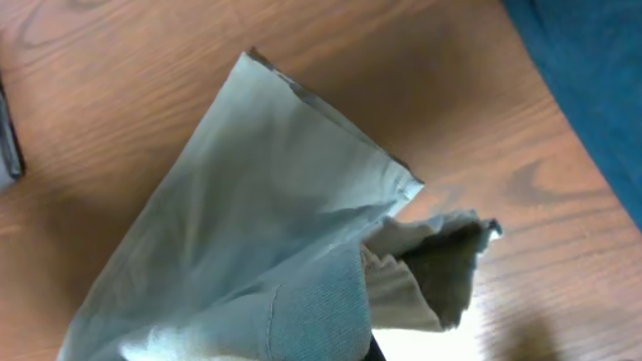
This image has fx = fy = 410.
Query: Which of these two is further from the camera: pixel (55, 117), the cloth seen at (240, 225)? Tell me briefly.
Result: Comparing the cloth seen at (240, 225) and pixel (55, 117), the more distant object is pixel (55, 117).
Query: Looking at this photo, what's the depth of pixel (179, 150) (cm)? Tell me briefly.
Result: In camera coordinates, pixel (179, 150) has a depth of 49.9 centimetres.
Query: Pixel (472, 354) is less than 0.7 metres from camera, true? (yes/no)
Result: yes
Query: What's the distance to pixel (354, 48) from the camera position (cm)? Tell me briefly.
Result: From the viewpoint of this photo, pixel (354, 48) is 42.7 centimetres away.
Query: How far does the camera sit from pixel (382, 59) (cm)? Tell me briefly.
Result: The z-distance from the camera to pixel (382, 59) is 41.7 centimetres.
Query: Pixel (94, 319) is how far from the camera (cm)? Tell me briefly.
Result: Looking through the camera, pixel (94, 319) is about 54.2 centimetres away.
